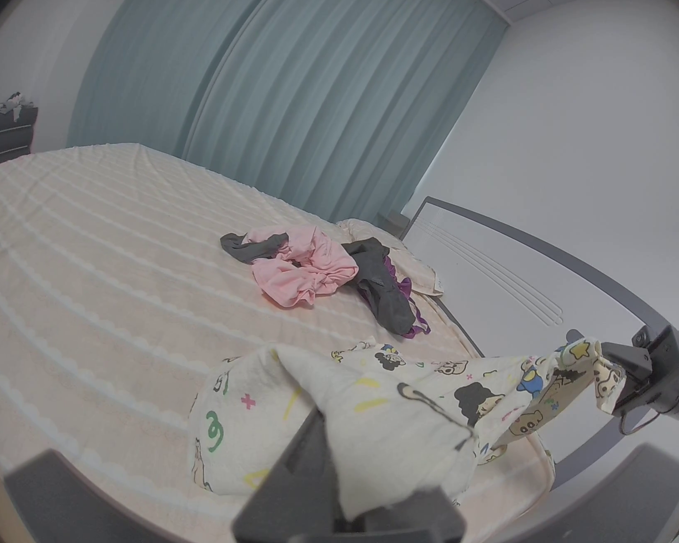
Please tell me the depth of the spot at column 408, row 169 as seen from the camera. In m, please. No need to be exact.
Approximately 1.58 metres.

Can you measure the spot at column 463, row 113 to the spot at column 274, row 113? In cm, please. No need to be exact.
Approximately 142 centimetres.

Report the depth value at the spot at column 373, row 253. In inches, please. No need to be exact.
Approximately 25 inches.

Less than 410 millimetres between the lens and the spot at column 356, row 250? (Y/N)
N.

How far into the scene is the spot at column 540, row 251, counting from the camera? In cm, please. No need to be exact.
Approximately 55 centimetres.

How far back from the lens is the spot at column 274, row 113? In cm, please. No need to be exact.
Approximately 127 centimetres.

